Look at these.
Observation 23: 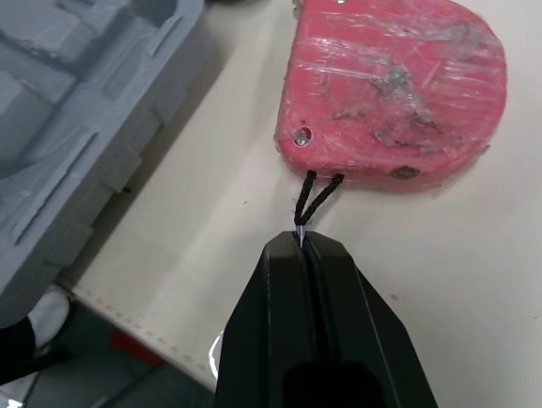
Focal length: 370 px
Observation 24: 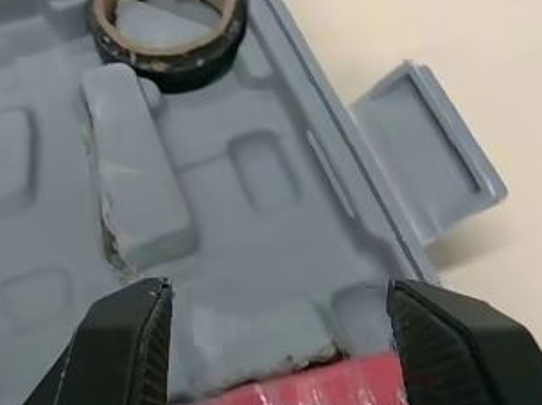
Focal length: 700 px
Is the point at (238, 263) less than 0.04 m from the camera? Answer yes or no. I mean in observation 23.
no
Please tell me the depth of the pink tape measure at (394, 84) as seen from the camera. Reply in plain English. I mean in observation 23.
I'd say 0.099 m.
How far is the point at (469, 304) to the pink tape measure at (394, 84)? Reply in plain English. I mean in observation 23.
Approximately 0.059 m.
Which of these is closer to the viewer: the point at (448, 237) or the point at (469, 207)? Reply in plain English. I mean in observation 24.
The point at (469, 207), I think.
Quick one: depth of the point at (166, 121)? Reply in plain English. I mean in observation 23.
It's about 0.109 m away.
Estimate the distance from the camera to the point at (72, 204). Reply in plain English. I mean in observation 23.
The point at (72, 204) sits about 0.094 m away.
